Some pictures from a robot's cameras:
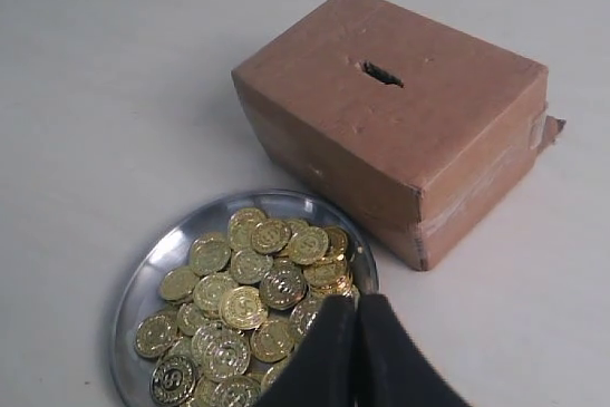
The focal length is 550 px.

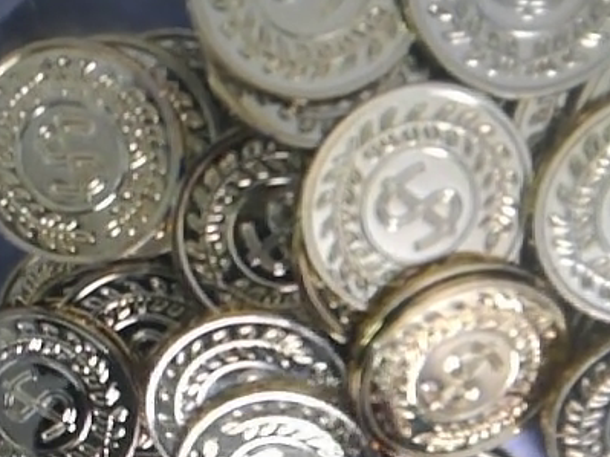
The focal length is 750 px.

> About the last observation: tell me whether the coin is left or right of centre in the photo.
right
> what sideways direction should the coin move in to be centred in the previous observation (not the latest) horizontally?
right
